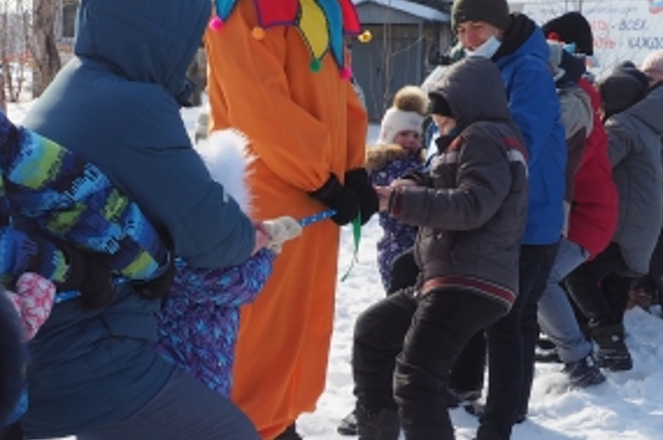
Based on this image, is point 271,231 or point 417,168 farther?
point 417,168

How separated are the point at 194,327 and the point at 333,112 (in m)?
1.20

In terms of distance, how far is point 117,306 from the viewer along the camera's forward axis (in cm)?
288

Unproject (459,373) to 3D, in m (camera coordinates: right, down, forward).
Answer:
(0.61, 0.74, 6.04)

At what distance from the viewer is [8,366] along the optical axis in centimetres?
190

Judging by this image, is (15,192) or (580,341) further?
(580,341)

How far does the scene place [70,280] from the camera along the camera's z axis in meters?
2.70

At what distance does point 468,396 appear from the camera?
19.7 ft

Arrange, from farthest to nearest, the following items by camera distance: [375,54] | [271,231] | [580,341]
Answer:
[375,54], [580,341], [271,231]

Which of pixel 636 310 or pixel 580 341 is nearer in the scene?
pixel 580 341

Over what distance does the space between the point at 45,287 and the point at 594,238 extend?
4.59 meters

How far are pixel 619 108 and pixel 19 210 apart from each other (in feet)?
19.0

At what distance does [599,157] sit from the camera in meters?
6.67

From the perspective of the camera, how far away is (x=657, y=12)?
17.3 m

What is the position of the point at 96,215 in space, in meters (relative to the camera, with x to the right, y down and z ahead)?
(-0.53, -0.01, 2.76)

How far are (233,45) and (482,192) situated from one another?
0.99 meters

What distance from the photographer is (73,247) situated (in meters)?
2.74

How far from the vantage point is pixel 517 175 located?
14.7ft

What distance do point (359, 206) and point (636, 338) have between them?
415 centimetres

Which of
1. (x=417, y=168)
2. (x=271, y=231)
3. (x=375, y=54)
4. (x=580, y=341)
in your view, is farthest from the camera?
(x=375, y=54)

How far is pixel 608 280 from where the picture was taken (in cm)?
767

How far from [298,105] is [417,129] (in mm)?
2186

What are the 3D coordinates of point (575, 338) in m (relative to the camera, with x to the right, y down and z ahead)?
(1.29, 0.63, 6.67)
